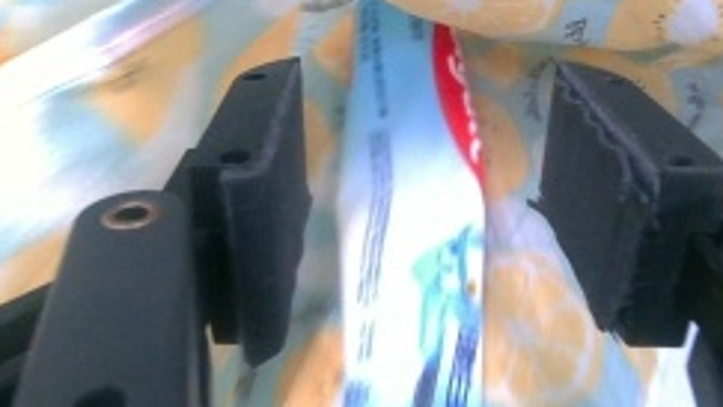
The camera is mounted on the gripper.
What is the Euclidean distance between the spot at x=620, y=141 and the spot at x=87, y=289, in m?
Around 0.067 meters, point to point.
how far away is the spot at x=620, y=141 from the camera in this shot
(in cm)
Approximately 8.4 centimeters.
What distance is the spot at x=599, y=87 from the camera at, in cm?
9.9 centimeters, roughly.
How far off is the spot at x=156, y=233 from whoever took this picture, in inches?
That's 3.1 inches.
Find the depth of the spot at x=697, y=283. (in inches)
I'd estimate 3.0 inches.
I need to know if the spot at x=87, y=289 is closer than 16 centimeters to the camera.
Yes
